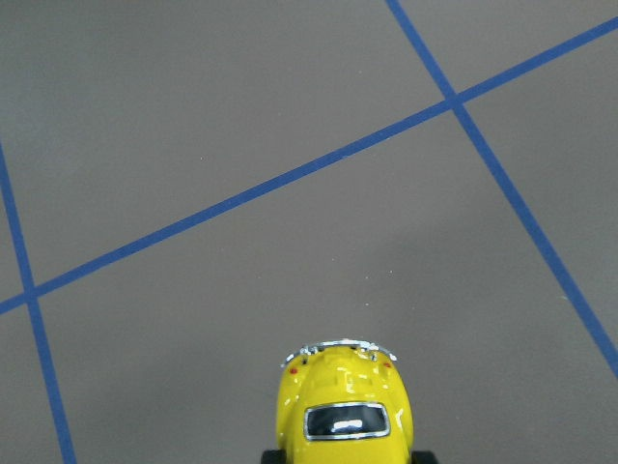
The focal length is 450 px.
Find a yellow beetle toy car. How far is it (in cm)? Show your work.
Location: (335, 398)
Opposite edges: (277, 401), (408, 401)
Apparent span = 408 - 277 = 131 px
Actual span ~ 4.5 cm
Distance = focal length * actual span / apparent span = 450 * 4.5 / 131 = 15.5 cm
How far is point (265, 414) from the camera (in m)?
0.33
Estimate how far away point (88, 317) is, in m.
0.36
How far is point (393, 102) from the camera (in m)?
0.39
